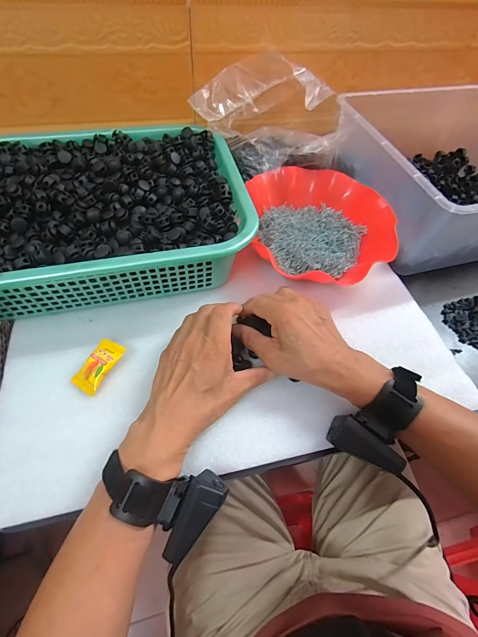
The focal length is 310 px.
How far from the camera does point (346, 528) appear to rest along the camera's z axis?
18.07 inches

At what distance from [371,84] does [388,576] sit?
0.703 m

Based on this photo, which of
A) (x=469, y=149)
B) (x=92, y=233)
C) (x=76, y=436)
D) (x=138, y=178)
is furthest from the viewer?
(x=469, y=149)

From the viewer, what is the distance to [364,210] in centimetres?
48.2

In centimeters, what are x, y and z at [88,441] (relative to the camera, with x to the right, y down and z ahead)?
(-15.2, 12.5, 31.7)

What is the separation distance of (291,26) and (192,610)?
2.529 feet

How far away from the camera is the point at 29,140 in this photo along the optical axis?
457 mm

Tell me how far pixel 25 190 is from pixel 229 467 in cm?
42.2

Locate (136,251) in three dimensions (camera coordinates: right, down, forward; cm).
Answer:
(-11.4, -7.4, 34.9)

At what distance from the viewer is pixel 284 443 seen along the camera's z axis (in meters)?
0.327

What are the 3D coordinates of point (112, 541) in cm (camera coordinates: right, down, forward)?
(-9.8, 17.2, 24.2)

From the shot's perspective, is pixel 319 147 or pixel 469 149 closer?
pixel 319 147

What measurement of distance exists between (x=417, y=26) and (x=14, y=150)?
60.9 centimetres

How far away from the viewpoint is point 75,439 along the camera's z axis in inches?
12.51

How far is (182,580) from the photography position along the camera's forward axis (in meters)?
0.411

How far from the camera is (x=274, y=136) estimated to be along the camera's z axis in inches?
17.70

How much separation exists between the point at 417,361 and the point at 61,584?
0.400m

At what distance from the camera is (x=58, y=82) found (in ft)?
1.376

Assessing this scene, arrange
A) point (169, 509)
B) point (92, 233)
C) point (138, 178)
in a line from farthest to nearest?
point (138, 178)
point (92, 233)
point (169, 509)

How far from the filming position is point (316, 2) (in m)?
0.413

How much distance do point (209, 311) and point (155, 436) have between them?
13.0 cm

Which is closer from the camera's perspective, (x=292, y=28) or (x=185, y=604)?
(x=185, y=604)

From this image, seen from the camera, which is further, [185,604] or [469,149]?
[469,149]
